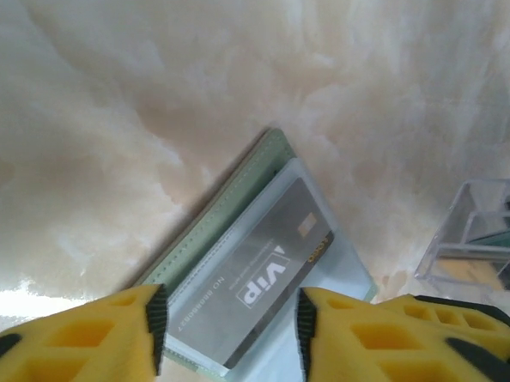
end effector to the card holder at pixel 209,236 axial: 2.0 inches.
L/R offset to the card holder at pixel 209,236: 0.4 inches to the left.
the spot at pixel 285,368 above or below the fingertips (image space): Below.
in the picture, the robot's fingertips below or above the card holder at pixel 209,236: Below.
